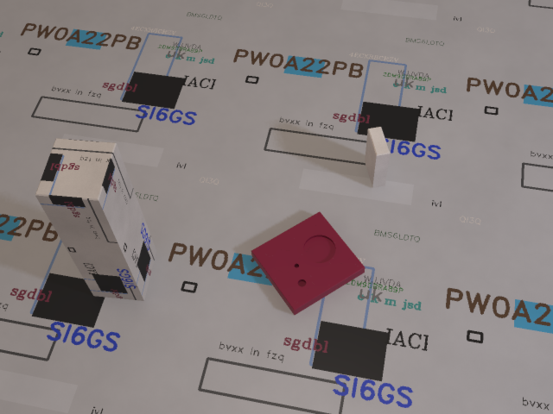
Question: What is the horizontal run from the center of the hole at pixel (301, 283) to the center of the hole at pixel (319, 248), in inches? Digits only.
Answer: 1.5

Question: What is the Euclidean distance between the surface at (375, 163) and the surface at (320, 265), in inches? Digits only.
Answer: 4.1

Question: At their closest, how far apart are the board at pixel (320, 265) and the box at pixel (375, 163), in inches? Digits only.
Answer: 2.3

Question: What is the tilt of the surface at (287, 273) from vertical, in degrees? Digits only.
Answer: 90

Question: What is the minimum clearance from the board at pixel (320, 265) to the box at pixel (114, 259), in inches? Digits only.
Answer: 3.4

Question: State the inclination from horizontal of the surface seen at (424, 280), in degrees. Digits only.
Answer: 0

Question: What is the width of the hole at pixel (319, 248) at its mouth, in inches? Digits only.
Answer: 1.1

